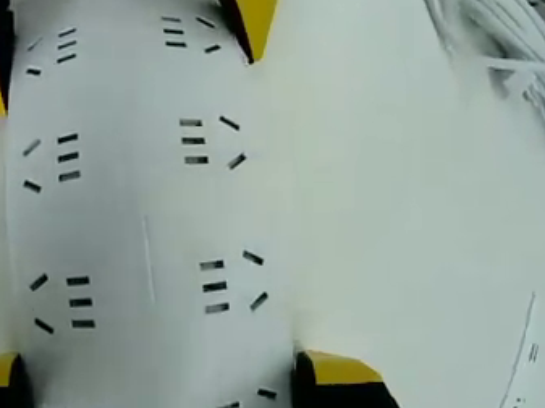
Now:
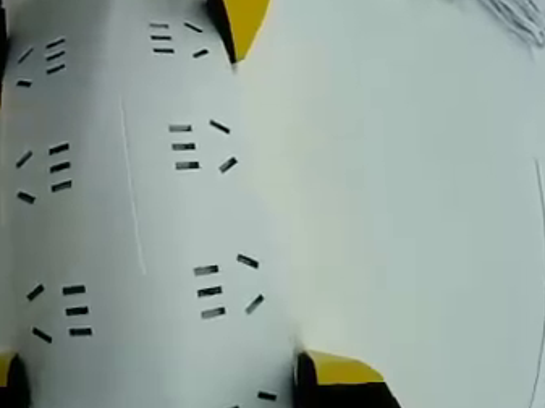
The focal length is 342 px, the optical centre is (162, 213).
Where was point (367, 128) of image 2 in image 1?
[344, 195]
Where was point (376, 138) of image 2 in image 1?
[350, 209]
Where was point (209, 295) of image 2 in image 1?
moved
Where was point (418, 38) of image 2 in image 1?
[448, 120]
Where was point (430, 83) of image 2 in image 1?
[443, 172]
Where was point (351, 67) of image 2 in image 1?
[354, 126]
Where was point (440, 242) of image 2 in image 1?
[382, 343]
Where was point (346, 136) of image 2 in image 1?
[315, 196]
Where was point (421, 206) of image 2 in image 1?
[374, 298]
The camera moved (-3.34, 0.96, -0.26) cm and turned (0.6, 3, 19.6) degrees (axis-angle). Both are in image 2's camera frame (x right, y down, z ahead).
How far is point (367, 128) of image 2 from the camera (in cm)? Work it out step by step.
Match in image 1: (344, 195)
Lens distortion: too large to triangulate
Depth by eye ≈ 13.8 cm
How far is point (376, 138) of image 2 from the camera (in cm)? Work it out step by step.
Match in image 1: (350, 209)
Lens distortion: too large to triangulate
Depth by eye ≈ 13.7 cm
